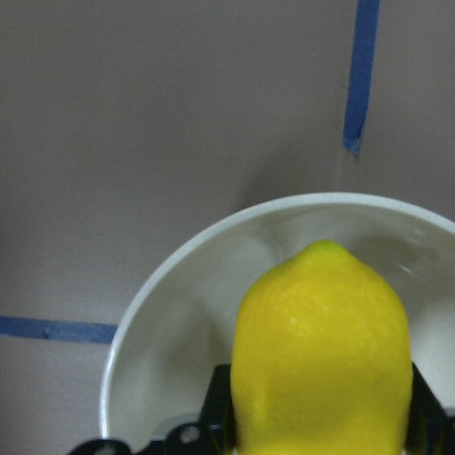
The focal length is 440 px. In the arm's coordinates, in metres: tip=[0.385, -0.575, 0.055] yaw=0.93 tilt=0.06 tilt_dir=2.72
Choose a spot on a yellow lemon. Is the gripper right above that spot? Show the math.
Yellow lemon: at (323, 360)
Spot straight below the gripper: (313, 387)
Error right in the image ~ 0.001 m
Error up in the image ~ 0.023 m
Image right, in the arm's axes = (cos(yaw), sin(yaw)) = (cos(0.93), sin(0.93)) = (0.598, 0.802)
Image up, in the arm's axes = (-sin(yaw), cos(yaw)) = (-0.802, 0.598)
Move = error right * image right + error up * image up = 0.001 * (0.598, 0.802) + 0.023 * (-0.802, 0.598) = (-0.018, 0.015) m
Goal = tip + move = (0.385, -0.575) + (-0.018, 0.015) = (0.367, -0.560) m
Distance to move = sqrt((-0.018)**2 + 0.015**2) = 0.023 m
Lined up (within 0.02 m)? 0.023 >= 0.02, so no
